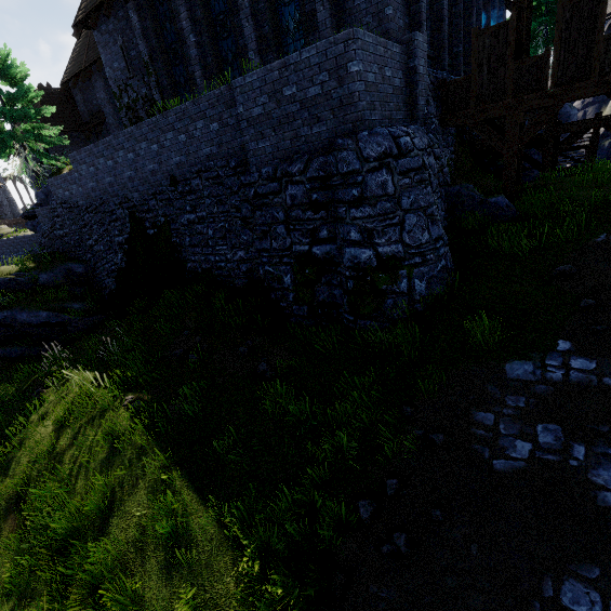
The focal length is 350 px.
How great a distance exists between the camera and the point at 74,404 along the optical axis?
8957 mm

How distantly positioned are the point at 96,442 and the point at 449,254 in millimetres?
9061

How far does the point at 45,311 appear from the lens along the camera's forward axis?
1493cm

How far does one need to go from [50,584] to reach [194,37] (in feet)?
58.0

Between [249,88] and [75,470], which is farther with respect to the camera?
[249,88]

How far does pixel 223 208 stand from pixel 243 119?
102 inches

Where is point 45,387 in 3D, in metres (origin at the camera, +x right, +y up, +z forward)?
(-8.25, -2.61, 10.54)

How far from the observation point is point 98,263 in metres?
16.2

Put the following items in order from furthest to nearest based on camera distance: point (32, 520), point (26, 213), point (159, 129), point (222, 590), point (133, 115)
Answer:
point (26, 213) > point (133, 115) > point (159, 129) > point (32, 520) > point (222, 590)

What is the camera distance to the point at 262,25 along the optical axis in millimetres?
12731

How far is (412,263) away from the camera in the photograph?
25.4 ft

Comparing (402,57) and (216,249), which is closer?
(402,57)

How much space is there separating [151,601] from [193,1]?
730 inches

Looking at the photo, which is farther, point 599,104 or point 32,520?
point 599,104

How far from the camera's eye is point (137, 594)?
482 cm

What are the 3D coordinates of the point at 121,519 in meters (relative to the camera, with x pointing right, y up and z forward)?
(-3.19, -3.71, 5.71)

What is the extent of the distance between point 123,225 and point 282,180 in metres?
8.63

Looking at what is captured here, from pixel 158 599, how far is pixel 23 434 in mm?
5686

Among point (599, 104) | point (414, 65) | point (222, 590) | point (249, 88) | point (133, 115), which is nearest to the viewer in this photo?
point (222, 590)

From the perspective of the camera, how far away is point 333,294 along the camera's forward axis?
914cm

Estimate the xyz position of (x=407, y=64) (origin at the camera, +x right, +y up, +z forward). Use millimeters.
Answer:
(2761, 6584, 9900)

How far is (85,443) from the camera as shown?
7475mm

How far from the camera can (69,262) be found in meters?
16.6
